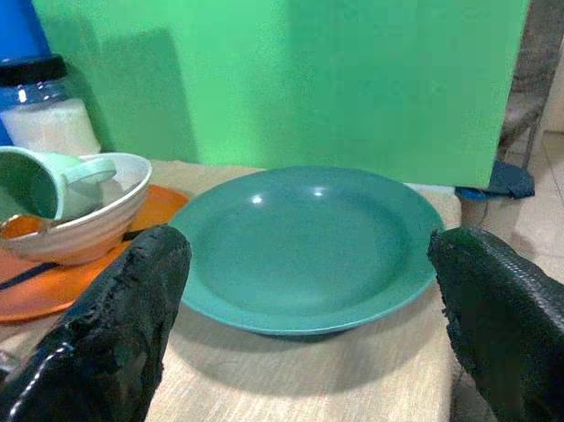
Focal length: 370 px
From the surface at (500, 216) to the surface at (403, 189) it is 89.2 centimetres.
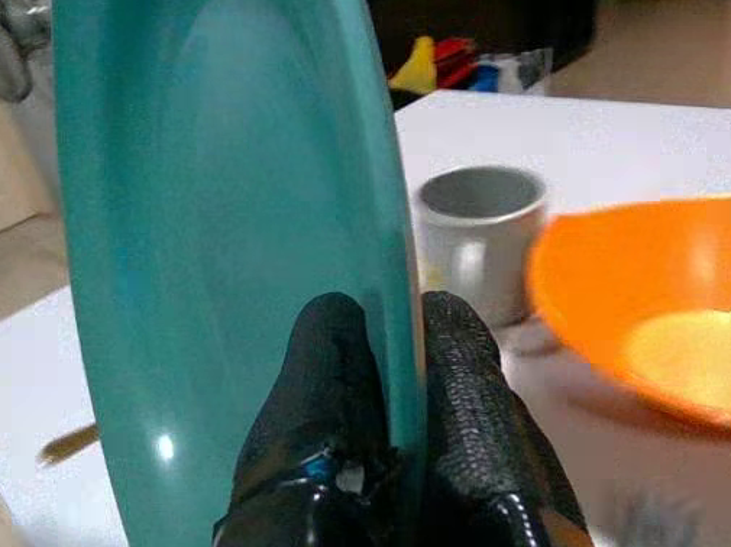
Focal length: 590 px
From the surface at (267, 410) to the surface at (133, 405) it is 15.8 centimetres.
